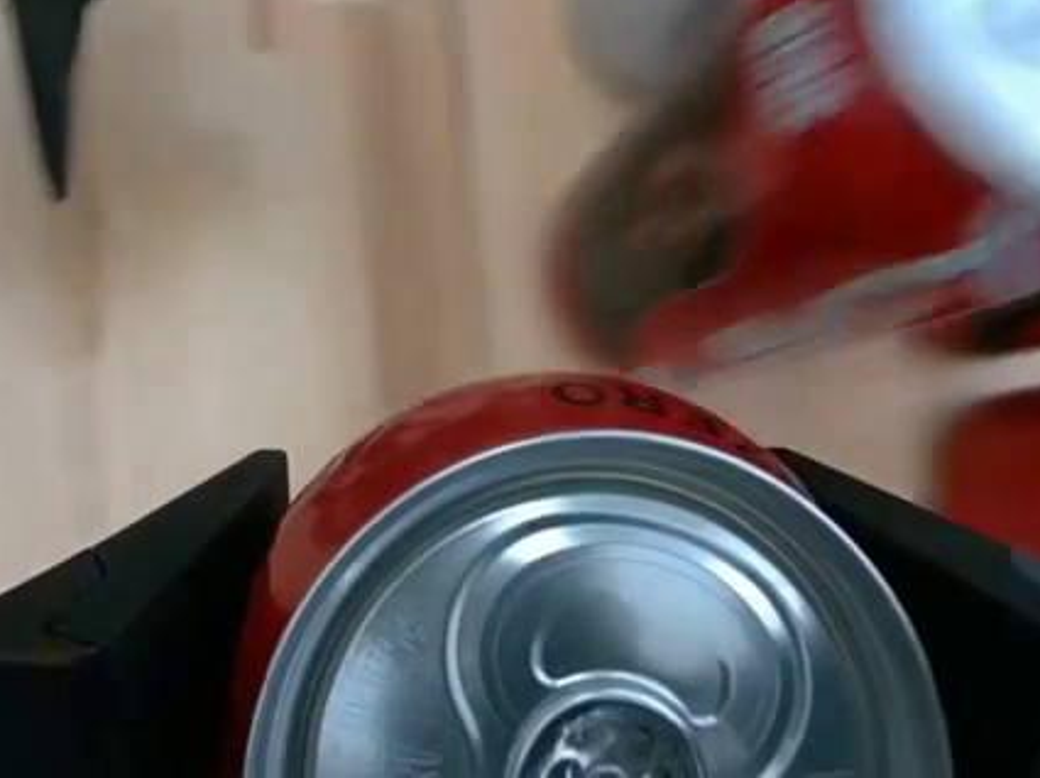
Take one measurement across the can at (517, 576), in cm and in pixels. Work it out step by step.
True size ≈ 5.7 cm
Opposite edges: (260, 576), (877, 576)
Size in the image = 877 - 260 = 617 px
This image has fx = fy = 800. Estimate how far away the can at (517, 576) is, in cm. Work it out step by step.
Depth = focal length × true size / size in the image = 800 × 5.7 / 617 = 7.4 cm
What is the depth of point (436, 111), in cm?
37.3
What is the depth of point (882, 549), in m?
0.078
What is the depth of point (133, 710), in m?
0.065
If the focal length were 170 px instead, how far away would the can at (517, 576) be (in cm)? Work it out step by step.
Depth = focal length × true size / size in the image = 170 × 5.7 / 617 = 1.6 cm
